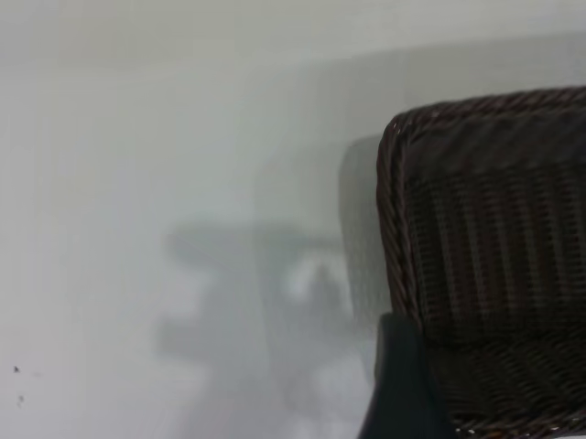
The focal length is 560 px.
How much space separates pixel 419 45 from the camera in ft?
1.48

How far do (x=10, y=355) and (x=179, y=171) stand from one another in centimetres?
17.7

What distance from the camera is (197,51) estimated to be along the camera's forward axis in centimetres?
43.6

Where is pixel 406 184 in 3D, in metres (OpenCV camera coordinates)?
(0.081, -0.032, 0.426)

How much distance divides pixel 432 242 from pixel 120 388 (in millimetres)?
252

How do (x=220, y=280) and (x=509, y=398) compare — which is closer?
(x=509, y=398)

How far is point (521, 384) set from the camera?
361 mm

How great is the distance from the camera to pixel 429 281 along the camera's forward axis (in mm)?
421

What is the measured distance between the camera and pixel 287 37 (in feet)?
1.45

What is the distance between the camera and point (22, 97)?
422 millimetres

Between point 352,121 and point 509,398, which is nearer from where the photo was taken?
point 509,398

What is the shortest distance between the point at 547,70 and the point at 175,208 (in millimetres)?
315

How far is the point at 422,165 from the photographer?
416 mm

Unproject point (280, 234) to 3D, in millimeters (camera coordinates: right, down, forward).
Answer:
(-14, 6, 426)

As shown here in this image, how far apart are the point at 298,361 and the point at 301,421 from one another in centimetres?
4.2

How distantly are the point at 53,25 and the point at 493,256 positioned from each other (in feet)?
1.24

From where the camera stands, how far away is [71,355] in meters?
0.41

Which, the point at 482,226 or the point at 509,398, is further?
the point at 482,226

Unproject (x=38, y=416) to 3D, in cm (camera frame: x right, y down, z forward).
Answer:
(-18.3, 13.4, 39.9)

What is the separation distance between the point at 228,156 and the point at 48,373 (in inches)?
7.97

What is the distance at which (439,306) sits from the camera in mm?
421
